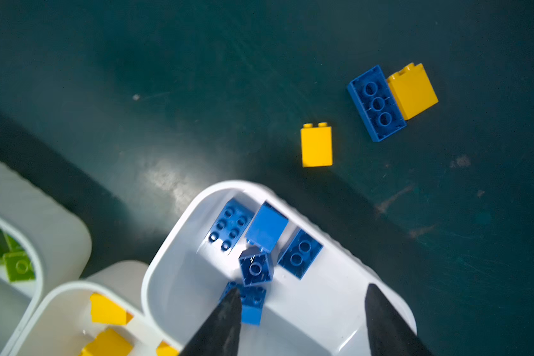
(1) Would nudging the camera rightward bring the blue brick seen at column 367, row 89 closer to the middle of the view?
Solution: yes
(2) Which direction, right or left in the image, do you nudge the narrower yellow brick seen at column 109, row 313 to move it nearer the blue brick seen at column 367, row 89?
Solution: right
